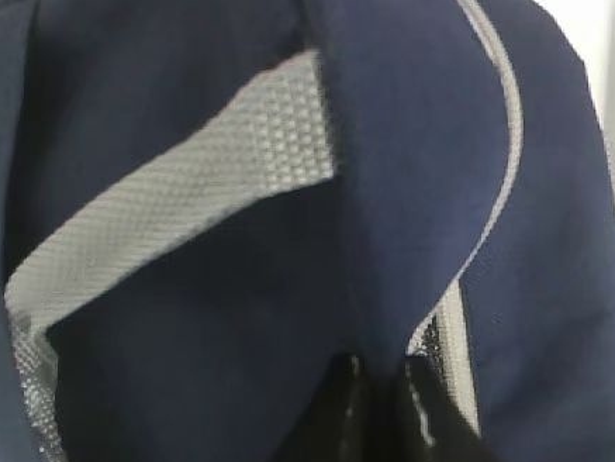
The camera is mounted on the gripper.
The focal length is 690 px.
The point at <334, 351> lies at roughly 11.1 centimetres from the camera.
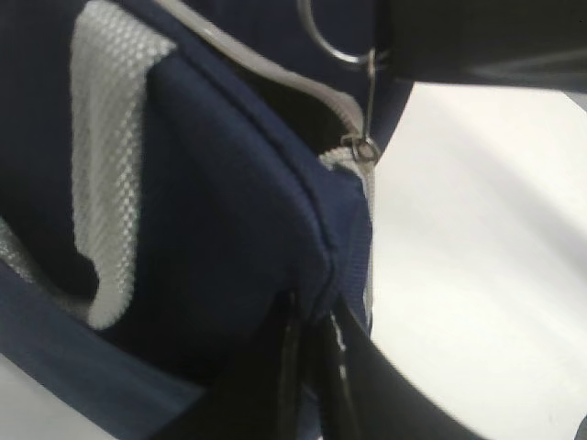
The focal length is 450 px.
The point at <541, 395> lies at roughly 32.1 centimetres from the camera.
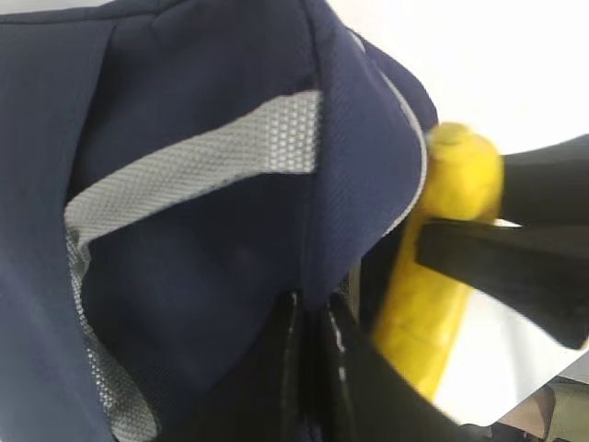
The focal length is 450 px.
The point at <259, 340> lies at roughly 9.1 centimetres from the camera.
